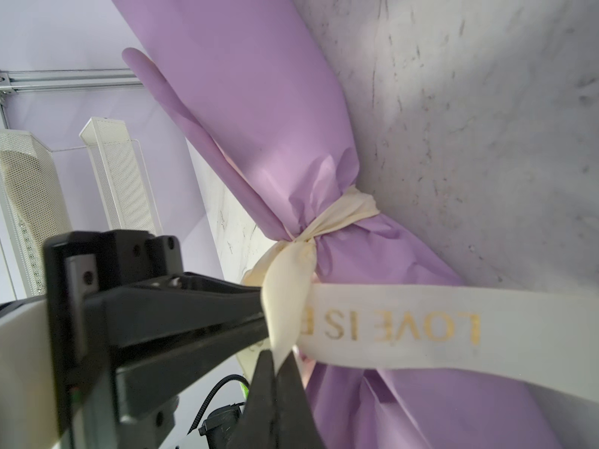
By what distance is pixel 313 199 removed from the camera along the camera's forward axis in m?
0.123

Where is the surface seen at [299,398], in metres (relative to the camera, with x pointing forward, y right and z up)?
(0.070, 0.000, -0.044)

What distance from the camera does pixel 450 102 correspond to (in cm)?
10.9

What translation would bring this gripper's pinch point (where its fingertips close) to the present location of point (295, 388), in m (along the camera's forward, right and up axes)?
(-0.022, 0.010, 0.004)

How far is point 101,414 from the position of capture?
91mm

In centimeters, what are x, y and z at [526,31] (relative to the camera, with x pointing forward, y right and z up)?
(8.7, 7.1, 5.7)

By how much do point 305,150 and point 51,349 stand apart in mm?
131

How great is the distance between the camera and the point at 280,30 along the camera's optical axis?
121 mm

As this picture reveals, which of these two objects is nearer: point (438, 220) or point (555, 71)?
point (555, 71)

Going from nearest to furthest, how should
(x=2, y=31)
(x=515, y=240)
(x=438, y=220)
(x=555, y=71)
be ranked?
1. (x=555, y=71)
2. (x=515, y=240)
3. (x=438, y=220)
4. (x=2, y=31)

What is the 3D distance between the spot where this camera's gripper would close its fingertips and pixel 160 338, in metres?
0.048

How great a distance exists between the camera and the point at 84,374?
0.093 m

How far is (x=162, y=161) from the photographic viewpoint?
665mm

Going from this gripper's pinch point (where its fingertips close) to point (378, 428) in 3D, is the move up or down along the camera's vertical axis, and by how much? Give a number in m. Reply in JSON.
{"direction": "down", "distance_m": 0.041}

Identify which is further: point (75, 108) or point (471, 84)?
point (75, 108)

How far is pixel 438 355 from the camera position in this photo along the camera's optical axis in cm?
8.9

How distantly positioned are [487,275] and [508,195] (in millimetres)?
34

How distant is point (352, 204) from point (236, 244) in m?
0.375

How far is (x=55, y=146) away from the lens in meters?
0.550

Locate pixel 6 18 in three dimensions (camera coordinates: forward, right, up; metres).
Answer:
(0.398, -0.538, 0.354)

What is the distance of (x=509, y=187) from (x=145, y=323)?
0.148m

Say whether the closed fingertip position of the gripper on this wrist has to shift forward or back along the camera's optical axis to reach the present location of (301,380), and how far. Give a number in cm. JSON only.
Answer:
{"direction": "back", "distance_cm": 1.7}

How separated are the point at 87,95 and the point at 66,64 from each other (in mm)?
71

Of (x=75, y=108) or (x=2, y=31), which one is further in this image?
(x=75, y=108)

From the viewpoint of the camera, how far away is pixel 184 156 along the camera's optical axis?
0.691 meters

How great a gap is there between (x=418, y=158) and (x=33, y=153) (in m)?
0.675

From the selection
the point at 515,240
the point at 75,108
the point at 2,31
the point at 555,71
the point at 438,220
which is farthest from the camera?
the point at 75,108
